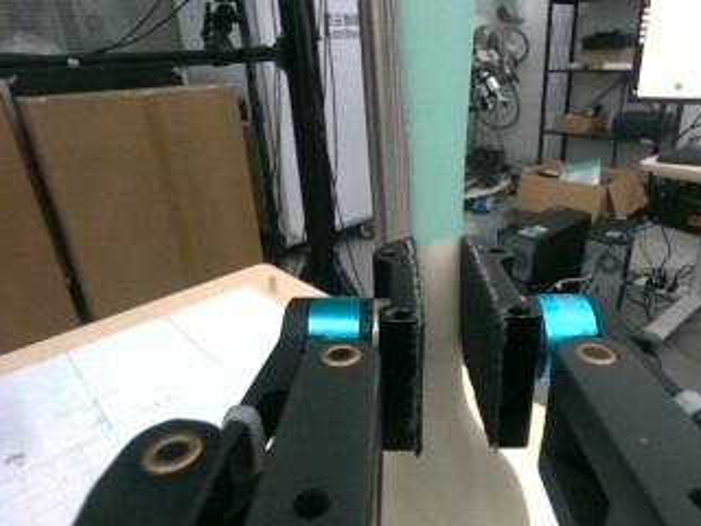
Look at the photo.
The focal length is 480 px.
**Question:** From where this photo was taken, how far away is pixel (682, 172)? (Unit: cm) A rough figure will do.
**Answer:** 122 cm

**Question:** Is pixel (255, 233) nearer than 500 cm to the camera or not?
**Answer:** yes

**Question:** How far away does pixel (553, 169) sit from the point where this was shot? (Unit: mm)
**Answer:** 2629 mm

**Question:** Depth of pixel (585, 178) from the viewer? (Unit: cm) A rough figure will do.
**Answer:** 243 cm

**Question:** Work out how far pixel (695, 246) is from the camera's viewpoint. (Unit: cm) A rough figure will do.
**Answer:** 217 cm

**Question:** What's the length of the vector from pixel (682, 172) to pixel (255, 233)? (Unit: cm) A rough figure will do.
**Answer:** 166 cm

